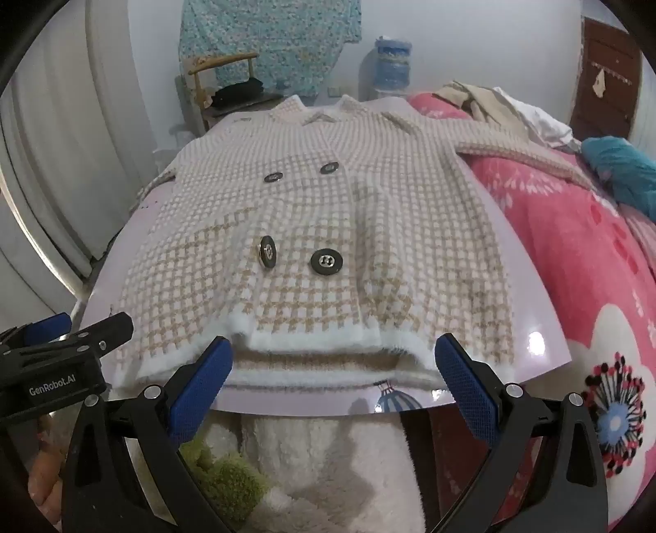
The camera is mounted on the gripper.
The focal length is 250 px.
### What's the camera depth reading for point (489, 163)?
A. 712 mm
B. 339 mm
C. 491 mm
B

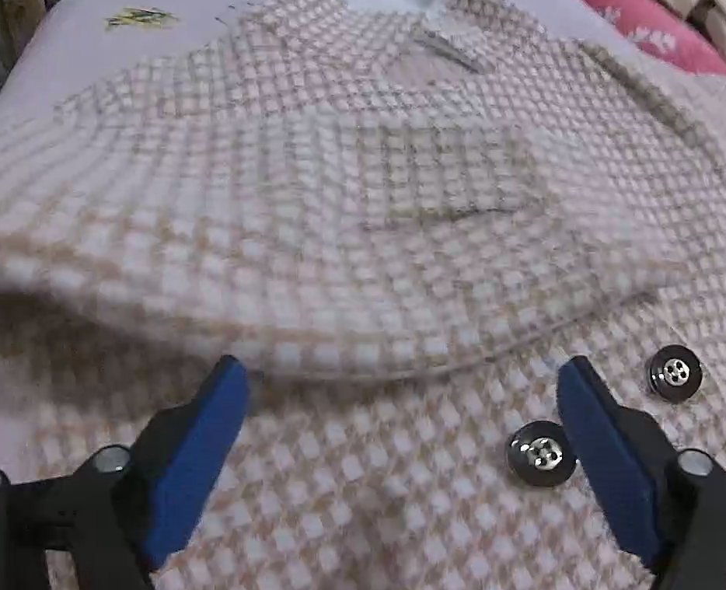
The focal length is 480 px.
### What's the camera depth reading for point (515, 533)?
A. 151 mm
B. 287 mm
A

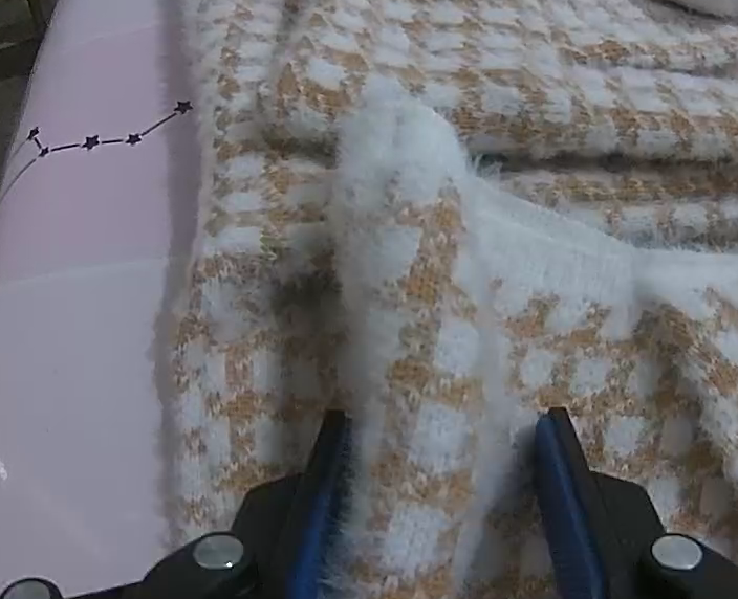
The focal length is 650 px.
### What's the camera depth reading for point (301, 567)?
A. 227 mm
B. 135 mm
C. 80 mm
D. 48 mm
C

